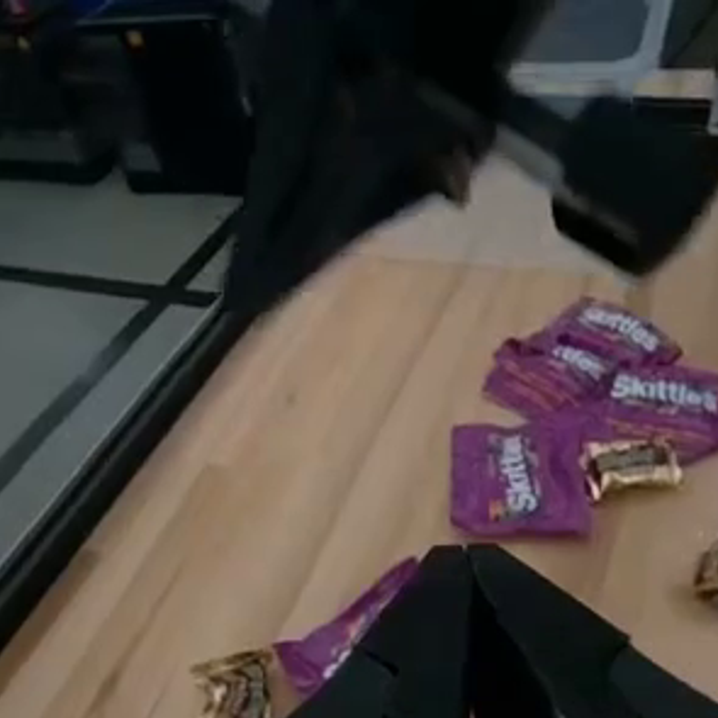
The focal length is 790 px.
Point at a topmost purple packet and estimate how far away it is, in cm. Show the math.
Pixel: (599, 327)
Edges: (555, 320), (677, 346)
Size in pixels = √((677 - 555)² + (346 - 320)²) = 125 px
Real size ≈ 7.7 cm
Distance from the camera = focal length · real size / size in pixels = 790 · 7.7 / 125 = 48.7 cm
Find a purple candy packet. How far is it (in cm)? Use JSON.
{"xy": [312, 655], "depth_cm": 36.4}
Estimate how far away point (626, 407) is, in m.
0.45
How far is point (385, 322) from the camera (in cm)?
54.4
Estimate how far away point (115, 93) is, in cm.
244.4
